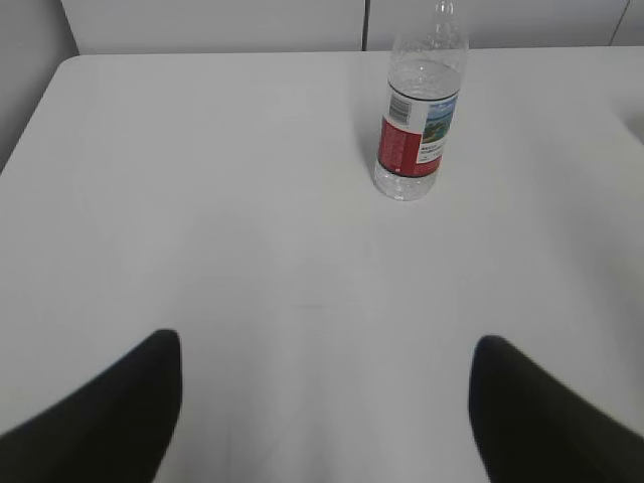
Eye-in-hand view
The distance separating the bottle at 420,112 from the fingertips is 33.4 centimetres.
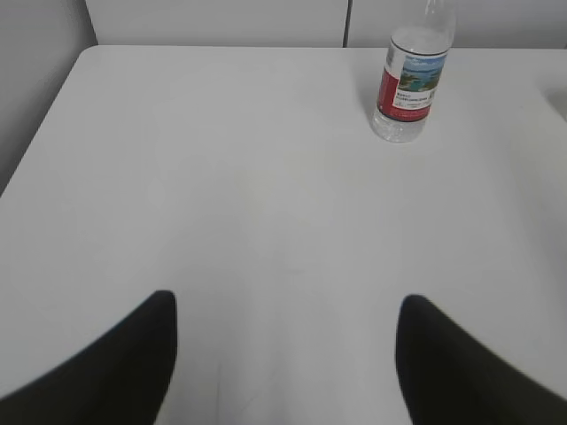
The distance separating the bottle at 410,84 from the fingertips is 44.2 centimetres.
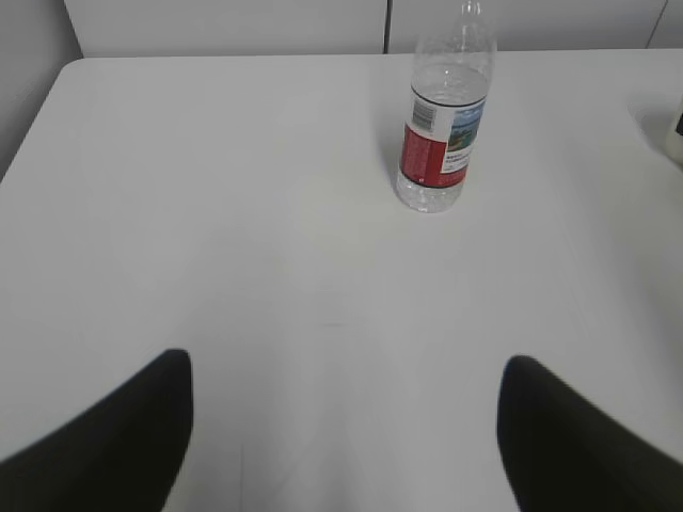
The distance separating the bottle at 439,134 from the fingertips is 34.1 centimetres.
